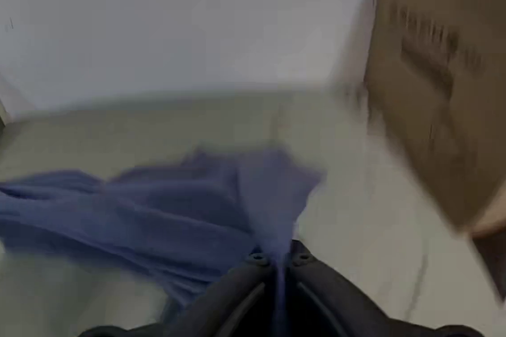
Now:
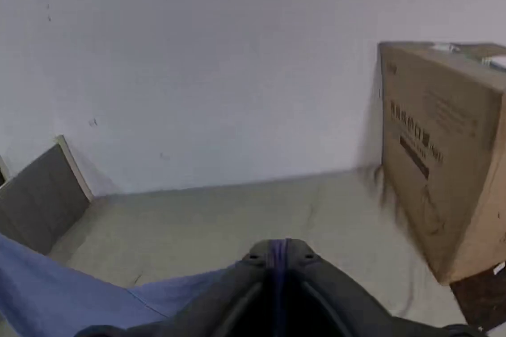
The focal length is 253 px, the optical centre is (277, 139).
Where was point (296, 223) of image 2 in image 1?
[250, 145]
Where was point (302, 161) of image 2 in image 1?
[263, 67]
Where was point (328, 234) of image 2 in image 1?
[298, 162]
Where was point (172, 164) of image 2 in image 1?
[94, 67]
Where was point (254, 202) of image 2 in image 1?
[193, 116]
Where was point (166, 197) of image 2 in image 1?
[85, 112]
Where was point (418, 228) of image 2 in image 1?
[422, 165]
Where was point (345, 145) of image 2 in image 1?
[322, 51]
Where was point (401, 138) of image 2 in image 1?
[404, 45]
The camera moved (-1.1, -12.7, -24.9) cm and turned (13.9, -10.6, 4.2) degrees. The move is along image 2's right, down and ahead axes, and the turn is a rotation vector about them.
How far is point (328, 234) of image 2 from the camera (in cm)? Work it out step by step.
Match in image 1: (298, 162)
Lens distortion: too large to triangulate
Depth ≈ 74.3 cm
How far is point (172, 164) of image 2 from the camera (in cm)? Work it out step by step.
Match in image 1: (94, 67)
Lens distortion: too large to triangulate
Depth ≈ 105.8 cm
